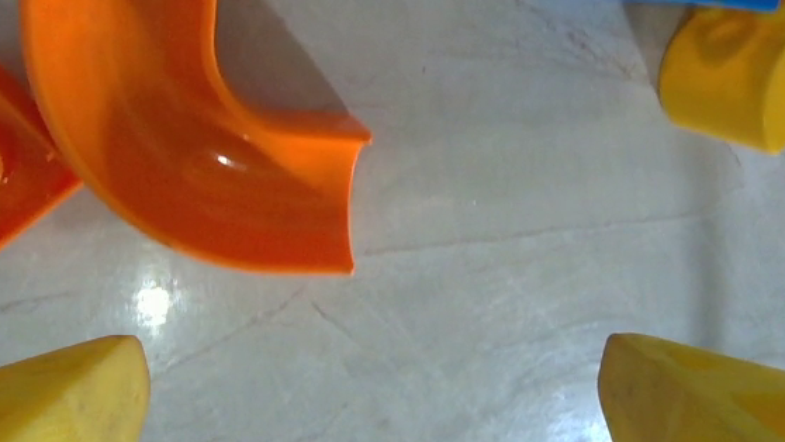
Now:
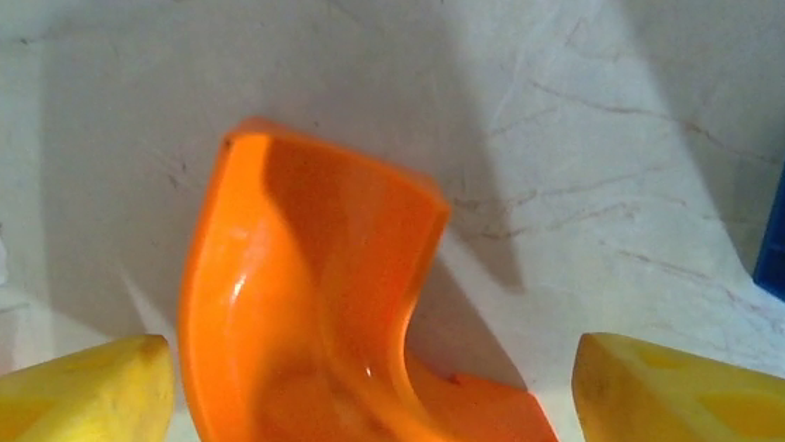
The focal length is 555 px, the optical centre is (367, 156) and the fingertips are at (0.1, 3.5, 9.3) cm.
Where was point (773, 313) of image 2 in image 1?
[547, 13]
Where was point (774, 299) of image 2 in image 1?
[547, 1]
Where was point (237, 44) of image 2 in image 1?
out of view
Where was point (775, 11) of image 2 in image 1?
out of view
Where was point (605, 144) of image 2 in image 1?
out of view
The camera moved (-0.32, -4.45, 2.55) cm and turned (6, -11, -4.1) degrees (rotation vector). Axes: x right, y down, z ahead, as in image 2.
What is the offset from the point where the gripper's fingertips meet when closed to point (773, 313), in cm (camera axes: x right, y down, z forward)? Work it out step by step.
Same point in image 1: (547, 13)
Lens distortion: small
Corrected for the turn = (547, 13) rotated by (-6, 11, 4.1) degrees = (678, 82)
Disparity in y = 82 - 313 = -231 px
Pixels from centre = 82 - 156 = -74 px
Depth = (focal length * move down - pixels from centre * move ahead) / disparity = (555 * (-4.45) - (-74) * 2.55) / (-231) = (-2469.75 - (-188.7)) / (-231) = -2281.05 / (-231) = 9.9 cm
Right of the camera = (x - centre x) * depth / focal length = (773 - 367) * 9.9 / 555 = 7.2 cm
Down from the camera = (y - centre y) * depth / focal length = (313 - 156) * 9.9 / 555 = 2.8 cm
From the fingertips = (right, down, depth) - fingertips = (7.2, 2.8, 9.9) - (0.1, 3.5, 9.3) = (7.1, -0.7, 0.6) cm
Between the fingers? no
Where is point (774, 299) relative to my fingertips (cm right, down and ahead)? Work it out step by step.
Same point in image 1: (547, 1)
Lens distortion: small
Corrected for the turn = (547, 1) rotated by (-6, 11, 4.1) degrees = (678, 69)
Disparity in y = 69 - 299 = -230 px
Pixels from centre = 69 - 156 = -87 px
Depth = (focal length * move down - pixels from centre * move ahead) / disparity = (555 * (-4.45) - (-87) * 2.55) / (-230) = (-2469.75 - (-221.85)) / (-230) = -2247.9 / (-230) = 9.8 cm
Right of the camera = (x - centre x) * depth / focal length = (774 - 367) * 9.8 / 555 = 7.2 cm
Down from the camera = (y - centre y) * depth / focal length = (299 - 156) * 9.8 / 555 = 2.5 cm
From the fingertips = (right, down, depth) - fingertips = (7.2, 2.5, 9.8) - (0.1, 3.5, 9.3) = (7.1, -1.0, 0.5) cm
Between the fingers? no
